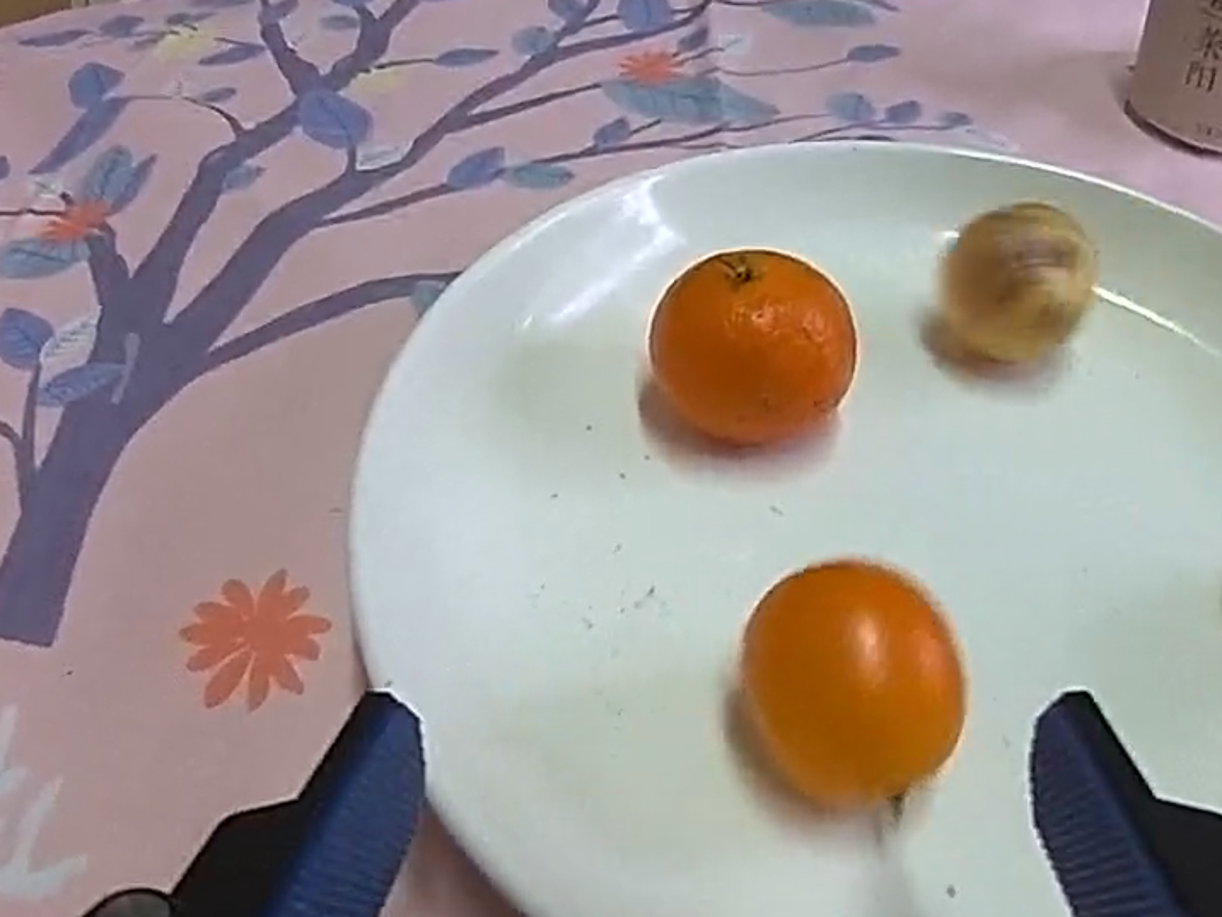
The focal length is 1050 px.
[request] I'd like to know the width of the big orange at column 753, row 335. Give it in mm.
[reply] 45 mm
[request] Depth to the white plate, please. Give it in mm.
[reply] 207 mm
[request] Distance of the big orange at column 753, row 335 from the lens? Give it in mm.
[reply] 218 mm
